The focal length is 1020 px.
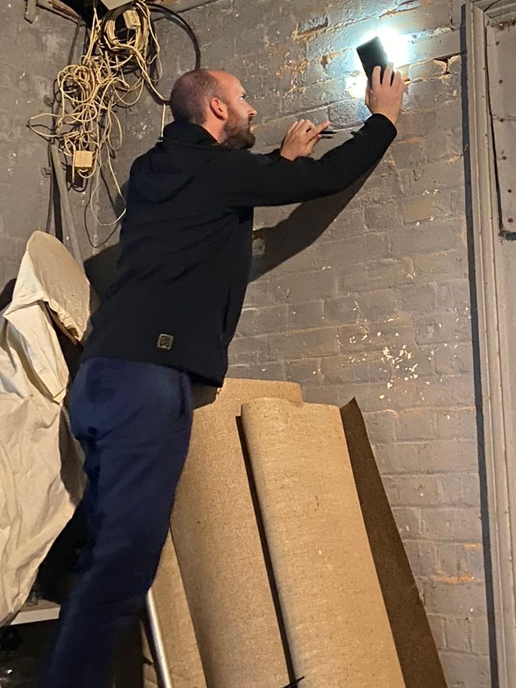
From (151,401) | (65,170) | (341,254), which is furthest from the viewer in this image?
(65,170)

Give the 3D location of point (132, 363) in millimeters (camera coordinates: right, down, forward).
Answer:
(-291, 42, 2396)

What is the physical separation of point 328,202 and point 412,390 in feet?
2.02

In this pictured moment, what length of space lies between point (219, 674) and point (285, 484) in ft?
1.42

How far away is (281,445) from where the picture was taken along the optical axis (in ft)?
8.09

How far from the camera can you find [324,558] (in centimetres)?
240

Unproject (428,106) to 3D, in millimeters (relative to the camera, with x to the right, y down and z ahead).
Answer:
(475, -659, 2772)

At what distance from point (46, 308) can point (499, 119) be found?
131 centimetres

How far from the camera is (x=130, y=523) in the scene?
91.0 inches

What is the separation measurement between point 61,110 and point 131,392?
4.79 ft

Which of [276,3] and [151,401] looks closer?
[151,401]

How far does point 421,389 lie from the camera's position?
2.68 metres

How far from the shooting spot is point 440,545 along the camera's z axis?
8.53 feet

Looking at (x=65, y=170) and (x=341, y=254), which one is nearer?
(x=341, y=254)

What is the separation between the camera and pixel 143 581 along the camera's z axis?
235 cm

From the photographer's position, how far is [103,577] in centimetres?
230

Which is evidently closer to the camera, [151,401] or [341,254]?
[151,401]

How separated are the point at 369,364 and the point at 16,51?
161 cm

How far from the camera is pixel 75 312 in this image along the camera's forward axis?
2.83 metres

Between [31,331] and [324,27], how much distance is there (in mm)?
1270

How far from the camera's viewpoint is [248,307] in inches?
122

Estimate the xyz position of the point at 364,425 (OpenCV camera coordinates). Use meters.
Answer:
(0.28, 0.21, 2.73)

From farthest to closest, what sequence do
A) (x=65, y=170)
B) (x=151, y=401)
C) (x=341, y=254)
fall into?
(x=65, y=170) > (x=341, y=254) > (x=151, y=401)
